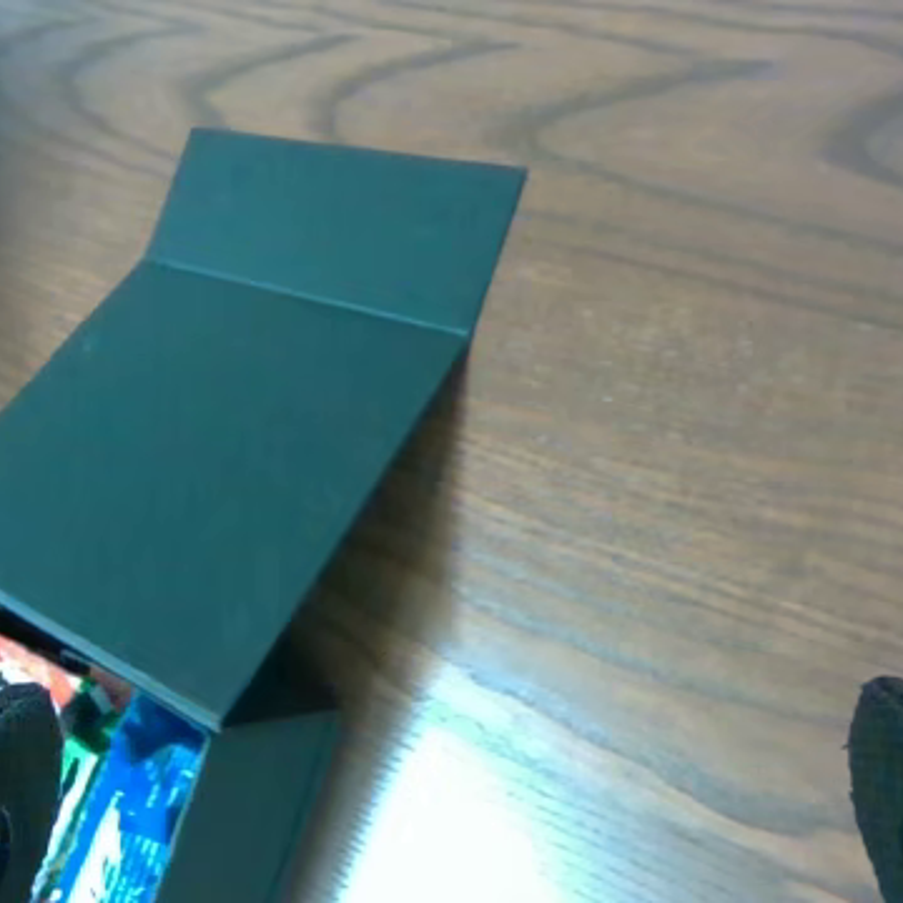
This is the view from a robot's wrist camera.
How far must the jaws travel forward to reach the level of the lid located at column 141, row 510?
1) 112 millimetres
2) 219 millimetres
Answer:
2
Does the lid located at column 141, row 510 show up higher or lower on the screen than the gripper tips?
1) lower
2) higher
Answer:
2
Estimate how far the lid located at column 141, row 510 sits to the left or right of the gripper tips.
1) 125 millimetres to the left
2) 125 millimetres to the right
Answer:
1
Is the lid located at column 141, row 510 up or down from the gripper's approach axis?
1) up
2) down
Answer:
2
